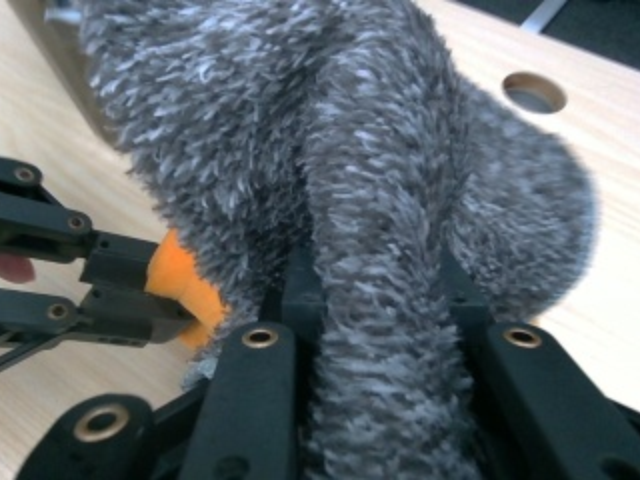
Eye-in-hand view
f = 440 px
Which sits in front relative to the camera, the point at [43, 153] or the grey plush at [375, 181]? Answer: Out of the point at [43, 153] and the grey plush at [375, 181], closest to the camera is the grey plush at [375, 181].
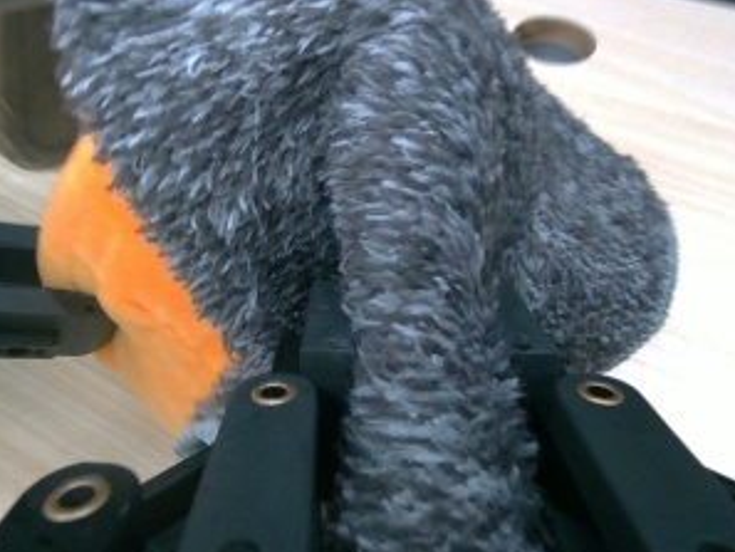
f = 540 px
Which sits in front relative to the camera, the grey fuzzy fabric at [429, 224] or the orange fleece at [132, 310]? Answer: Out of the grey fuzzy fabric at [429, 224] and the orange fleece at [132, 310], closest to the camera is the grey fuzzy fabric.
